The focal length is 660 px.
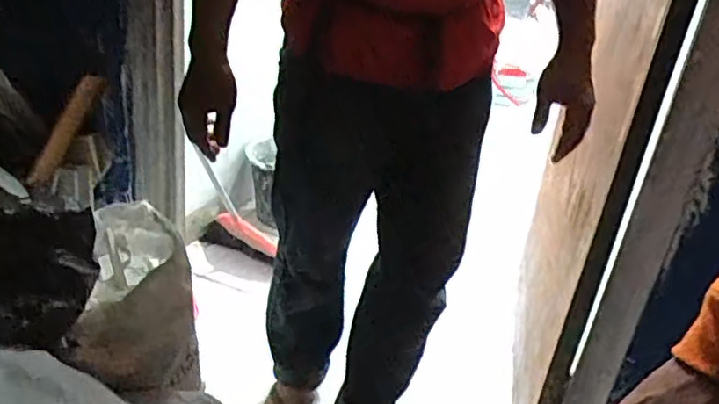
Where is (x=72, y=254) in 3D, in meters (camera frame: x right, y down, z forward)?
(-0.363, 0.066, 0.828)

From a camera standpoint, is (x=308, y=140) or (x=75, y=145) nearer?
(x=308, y=140)

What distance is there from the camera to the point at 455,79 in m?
1.052

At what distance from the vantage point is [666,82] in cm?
89.3

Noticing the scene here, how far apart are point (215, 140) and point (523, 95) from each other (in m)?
2.045

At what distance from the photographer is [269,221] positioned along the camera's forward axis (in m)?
1.957

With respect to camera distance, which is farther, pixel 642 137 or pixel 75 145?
pixel 75 145

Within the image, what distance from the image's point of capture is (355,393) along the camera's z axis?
4.333 feet

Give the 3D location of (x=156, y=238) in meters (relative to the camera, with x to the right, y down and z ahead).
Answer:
(-0.298, 0.053, 0.958)

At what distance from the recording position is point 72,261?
829 mm

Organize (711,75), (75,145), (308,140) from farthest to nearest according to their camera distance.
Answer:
(75,145)
(308,140)
(711,75)

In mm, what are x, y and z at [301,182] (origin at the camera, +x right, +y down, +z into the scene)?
(-98, -34, 1118)

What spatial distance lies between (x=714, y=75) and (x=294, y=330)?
0.844m

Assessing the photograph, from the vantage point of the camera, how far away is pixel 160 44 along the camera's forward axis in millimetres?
1236

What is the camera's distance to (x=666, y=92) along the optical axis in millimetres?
887

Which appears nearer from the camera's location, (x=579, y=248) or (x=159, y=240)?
(x=159, y=240)

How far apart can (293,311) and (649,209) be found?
65.4 cm

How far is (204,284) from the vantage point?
1707mm

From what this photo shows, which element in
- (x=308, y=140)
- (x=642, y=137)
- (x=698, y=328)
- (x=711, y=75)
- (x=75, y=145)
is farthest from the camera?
(x=75, y=145)

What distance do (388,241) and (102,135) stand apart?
1.796 ft

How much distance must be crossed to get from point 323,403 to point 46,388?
31.67 inches

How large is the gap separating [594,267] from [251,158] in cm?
122.2

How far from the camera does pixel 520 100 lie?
2719mm
